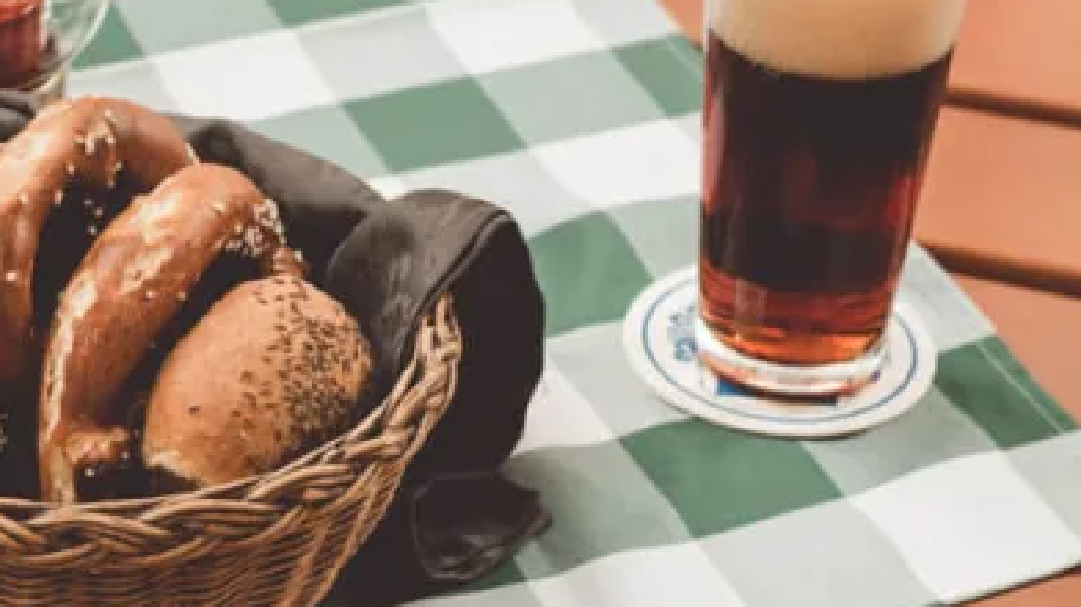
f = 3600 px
Please compute the straight-line distance between the glass of dark beer seen at (823, 84) and the dark napkin in basket seen at (392, 307). A rough figure will do. About 17 cm.
distance camera the dark napkin in basket seen at (392, 307)
A rough figure will do. About 108 cm.
